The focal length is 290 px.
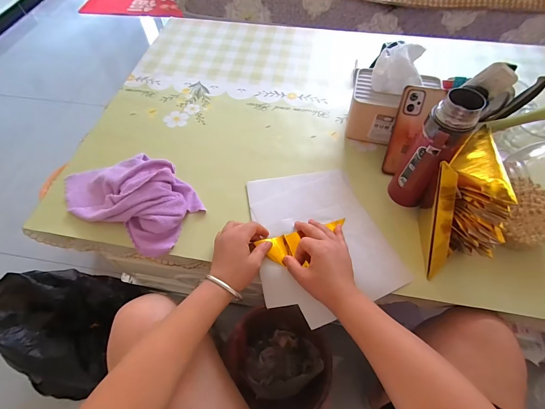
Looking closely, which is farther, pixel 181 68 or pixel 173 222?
pixel 181 68

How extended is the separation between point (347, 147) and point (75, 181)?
1.888 ft

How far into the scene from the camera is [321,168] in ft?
1.95

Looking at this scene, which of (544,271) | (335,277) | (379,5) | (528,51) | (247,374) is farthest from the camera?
(379,5)

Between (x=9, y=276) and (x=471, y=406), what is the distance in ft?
3.41

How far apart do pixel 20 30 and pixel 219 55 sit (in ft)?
7.14

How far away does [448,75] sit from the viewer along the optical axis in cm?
74.6

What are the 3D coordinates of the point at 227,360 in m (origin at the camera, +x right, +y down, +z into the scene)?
(-0.096, 0.336, 0.623)

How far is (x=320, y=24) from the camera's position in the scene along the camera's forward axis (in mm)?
1222

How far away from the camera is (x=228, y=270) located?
42.0 centimetres

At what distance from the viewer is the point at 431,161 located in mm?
433

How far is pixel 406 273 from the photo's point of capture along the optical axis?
473 millimetres

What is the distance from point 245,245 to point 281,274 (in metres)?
0.08

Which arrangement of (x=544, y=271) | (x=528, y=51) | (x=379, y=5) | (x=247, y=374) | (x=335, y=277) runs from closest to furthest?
(x=335, y=277)
(x=544, y=271)
(x=247, y=374)
(x=528, y=51)
(x=379, y=5)

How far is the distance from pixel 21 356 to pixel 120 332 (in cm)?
50.4

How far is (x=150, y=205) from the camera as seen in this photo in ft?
1.67

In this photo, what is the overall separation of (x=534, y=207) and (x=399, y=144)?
235mm

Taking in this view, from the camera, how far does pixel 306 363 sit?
72.7 centimetres

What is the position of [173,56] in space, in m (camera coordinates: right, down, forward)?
(-0.279, -0.417, 0.816)

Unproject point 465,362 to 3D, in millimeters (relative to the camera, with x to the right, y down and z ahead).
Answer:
(282, 230, 421)

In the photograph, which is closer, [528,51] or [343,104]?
[343,104]

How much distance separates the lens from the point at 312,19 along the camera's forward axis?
1220mm

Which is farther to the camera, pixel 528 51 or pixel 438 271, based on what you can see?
pixel 528 51
